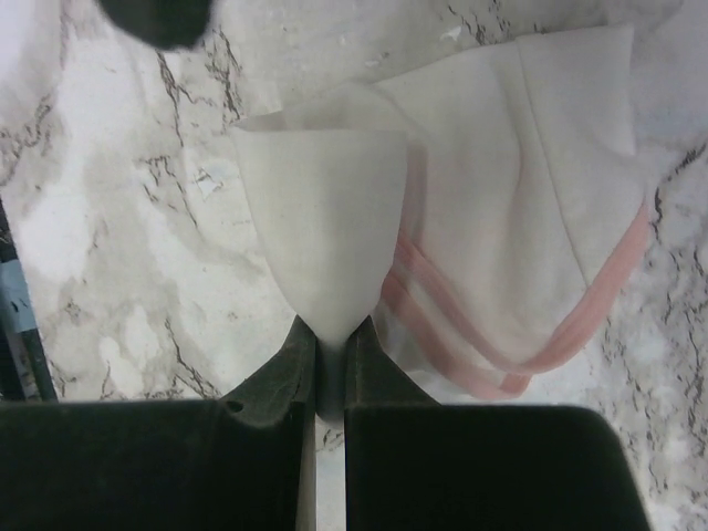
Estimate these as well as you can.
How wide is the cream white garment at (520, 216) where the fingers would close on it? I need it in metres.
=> 0.115
